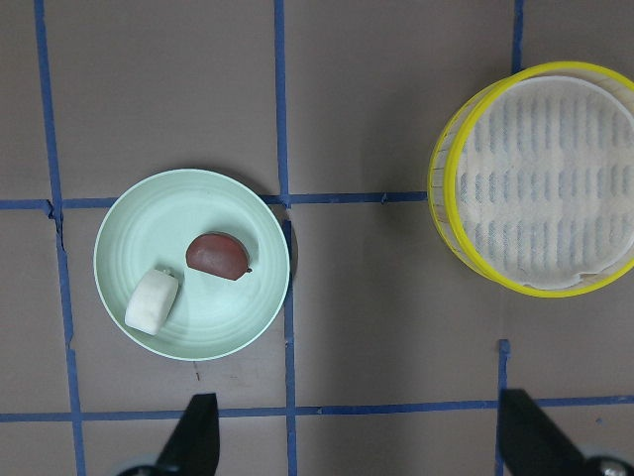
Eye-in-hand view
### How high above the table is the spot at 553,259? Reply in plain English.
Its height is 3.0 cm.

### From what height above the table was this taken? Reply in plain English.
The camera is at 49.4 cm.

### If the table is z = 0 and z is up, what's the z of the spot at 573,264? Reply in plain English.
It's 3.0 cm up.

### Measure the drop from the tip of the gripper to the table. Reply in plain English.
The drop is 34.3 cm.

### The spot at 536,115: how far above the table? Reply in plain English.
Its height is 3.1 cm.

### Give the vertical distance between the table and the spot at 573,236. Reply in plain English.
It's 2.9 cm up.

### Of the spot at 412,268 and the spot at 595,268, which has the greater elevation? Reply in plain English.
The spot at 595,268 is higher.

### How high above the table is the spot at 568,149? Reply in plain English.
Its height is 2.9 cm.

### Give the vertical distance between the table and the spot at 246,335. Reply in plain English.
Its height is 2.1 cm.

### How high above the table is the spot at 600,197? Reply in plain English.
Its height is 2.8 cm.

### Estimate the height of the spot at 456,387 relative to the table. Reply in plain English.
It's 0.0 cm up.

